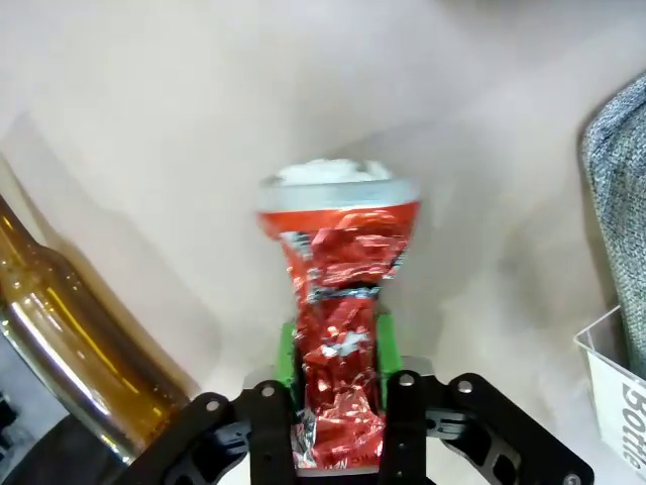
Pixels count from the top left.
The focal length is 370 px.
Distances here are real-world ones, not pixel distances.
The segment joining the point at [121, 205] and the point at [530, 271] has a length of 18.1 centimetres.
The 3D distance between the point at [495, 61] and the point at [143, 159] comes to 14.2 centimetres.
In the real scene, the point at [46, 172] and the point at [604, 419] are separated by 34.6 centimetres, point to point.
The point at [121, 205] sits 14.6 centimetres from the camera.
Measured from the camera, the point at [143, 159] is 13.7 centimetres away.
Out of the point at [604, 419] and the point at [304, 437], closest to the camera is the point at [304, 437].
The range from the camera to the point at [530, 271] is 13.8 centimetres.
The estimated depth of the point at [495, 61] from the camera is 10.9 centimetres.
